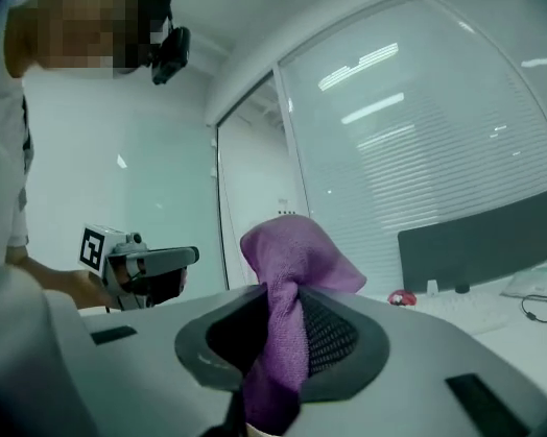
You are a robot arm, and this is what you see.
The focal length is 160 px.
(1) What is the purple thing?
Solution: It is a piece of soft cloth, likely a towel.
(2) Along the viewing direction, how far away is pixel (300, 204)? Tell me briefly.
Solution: Maybe 81.1 cm.
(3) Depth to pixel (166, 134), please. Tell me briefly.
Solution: Depth: 119.1 cm.
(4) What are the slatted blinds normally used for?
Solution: Blocking light and giving privacy
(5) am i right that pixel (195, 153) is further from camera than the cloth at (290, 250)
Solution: Yes.
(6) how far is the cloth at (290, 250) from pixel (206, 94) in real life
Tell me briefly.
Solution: roughly 252.3 cm
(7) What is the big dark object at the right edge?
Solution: A computer monitor
